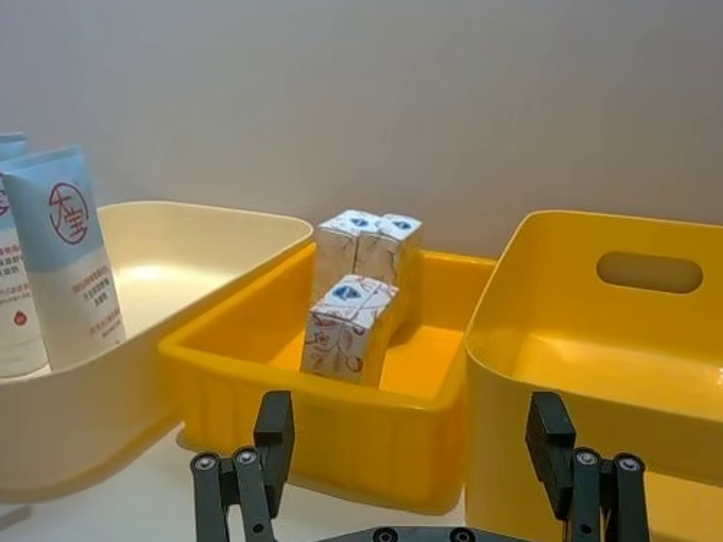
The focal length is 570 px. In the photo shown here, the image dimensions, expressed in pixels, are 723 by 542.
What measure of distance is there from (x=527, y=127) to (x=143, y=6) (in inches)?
15.29

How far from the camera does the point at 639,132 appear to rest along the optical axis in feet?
1.433

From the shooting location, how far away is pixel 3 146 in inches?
16.31

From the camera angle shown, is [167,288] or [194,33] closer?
[194,33]

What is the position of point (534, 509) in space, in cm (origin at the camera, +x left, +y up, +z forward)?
(-7.4, -10.3, 23.7)

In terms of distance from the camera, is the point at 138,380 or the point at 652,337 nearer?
the point at 138,380

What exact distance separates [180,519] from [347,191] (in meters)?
0.334

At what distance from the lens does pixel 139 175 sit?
641 millimetres

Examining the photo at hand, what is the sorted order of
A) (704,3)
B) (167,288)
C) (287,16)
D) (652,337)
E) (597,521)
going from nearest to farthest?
(597,521), (704,3), (652,337), (287,16), (167,288)

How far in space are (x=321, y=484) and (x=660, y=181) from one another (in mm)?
343

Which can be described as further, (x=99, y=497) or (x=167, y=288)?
(x=167, y=288)

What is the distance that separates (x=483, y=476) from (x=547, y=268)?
26.4cm

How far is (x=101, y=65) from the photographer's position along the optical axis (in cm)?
61.0

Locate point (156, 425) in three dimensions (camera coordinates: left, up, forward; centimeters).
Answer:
(13.2, -10.0, 36.6)

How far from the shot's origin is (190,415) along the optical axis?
34.9 centimetres

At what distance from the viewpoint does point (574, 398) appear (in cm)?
20.8

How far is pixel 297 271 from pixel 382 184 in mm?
121

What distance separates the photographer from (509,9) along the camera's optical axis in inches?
17.52

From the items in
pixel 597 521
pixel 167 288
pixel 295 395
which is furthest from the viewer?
pixel 167 288

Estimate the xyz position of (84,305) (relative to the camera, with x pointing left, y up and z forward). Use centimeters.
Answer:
(17.1, -2.2, 35.4)

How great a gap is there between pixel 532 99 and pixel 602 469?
0.376 m

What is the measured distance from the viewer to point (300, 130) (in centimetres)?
54.8

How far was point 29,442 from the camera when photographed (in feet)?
0.980
